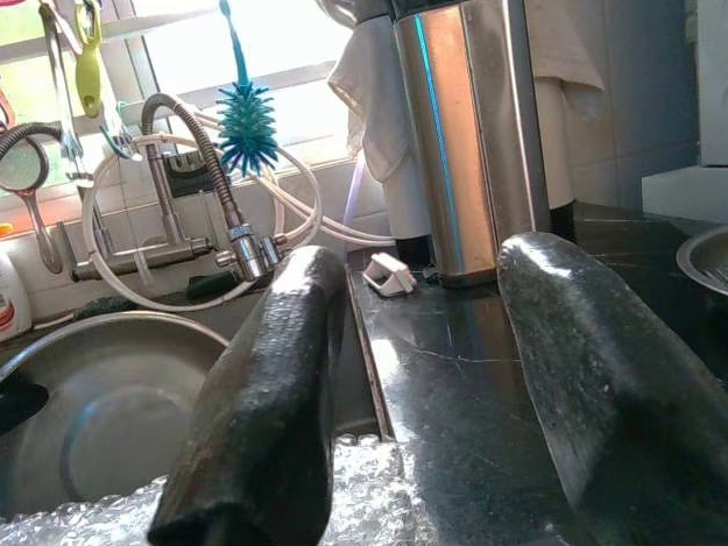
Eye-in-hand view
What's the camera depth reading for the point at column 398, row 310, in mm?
395 mm.
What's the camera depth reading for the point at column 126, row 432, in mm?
331 mm.
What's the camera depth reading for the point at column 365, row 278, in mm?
495 mm.
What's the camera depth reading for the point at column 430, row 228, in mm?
428 mm.
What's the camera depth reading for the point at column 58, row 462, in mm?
296 mm.
